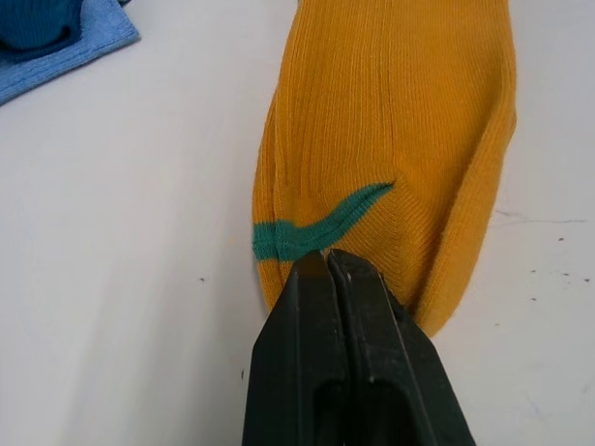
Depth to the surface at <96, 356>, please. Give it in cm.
From the lens, the surface at <96, 356> is about 10.1 cm away.
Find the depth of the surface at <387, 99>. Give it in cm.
Looking through the camera, the surface at <387, 99> is about 12.3 cm away.
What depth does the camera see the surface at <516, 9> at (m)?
Along the camera's viewing axis, the surface at <516, 9> is 0.149 m out.
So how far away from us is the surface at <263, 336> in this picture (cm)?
The surface at <263, 336> has a depth from the camera of 6.6 cm.
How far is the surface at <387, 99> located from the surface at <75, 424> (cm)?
Straight-line distance, the surface at <387, 99> to the surface at <75, 424>: 12.6 cm.
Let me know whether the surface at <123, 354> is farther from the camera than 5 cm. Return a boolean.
true
